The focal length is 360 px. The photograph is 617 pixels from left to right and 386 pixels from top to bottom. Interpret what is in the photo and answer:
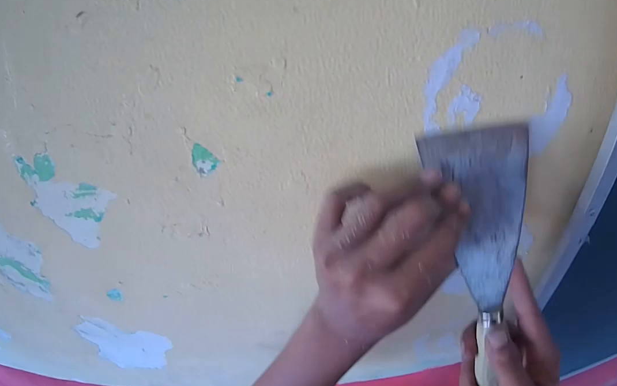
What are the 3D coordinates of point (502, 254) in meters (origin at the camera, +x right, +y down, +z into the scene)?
(0.122, 0.039, 0.199)

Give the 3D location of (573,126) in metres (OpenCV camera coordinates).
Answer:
(0.177, -0.048, 0.190)

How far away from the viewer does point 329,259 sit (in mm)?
187

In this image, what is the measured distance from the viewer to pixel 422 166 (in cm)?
20.2

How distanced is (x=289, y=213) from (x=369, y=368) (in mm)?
297

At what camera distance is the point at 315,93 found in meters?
0.19

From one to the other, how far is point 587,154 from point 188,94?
0.27 metres

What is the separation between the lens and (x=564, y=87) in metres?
0.17

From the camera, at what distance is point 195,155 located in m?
0.21

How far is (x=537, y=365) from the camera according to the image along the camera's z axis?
17.9cm

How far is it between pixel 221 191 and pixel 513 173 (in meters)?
0.18

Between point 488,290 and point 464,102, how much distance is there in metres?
0.12

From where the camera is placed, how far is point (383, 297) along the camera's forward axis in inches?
6.71

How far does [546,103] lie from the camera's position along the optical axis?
181mm

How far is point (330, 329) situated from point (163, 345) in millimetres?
253

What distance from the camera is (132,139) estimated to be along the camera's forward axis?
201 millimetres

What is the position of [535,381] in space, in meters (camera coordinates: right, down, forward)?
(0.142, 0.124, 0.172)

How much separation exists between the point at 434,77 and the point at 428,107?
0.74 inches
